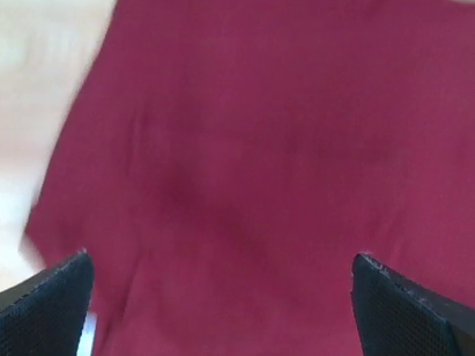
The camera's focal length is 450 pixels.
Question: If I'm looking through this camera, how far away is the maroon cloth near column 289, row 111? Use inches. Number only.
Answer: 12.2

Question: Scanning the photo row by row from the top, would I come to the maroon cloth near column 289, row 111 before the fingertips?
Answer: yes

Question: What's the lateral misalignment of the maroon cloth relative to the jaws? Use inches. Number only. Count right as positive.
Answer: 1.8

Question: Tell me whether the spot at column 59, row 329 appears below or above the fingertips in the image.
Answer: below

